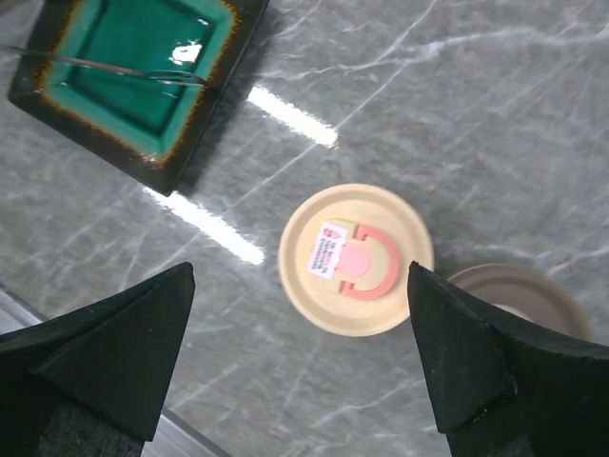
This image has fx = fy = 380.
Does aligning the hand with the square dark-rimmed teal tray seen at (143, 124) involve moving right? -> no
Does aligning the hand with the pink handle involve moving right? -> yes
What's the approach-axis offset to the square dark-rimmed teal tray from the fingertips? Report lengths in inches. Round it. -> 9
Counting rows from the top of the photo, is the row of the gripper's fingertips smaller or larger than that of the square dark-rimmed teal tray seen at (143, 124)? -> larger
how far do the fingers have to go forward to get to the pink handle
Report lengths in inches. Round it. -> 4
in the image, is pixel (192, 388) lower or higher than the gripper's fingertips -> lower
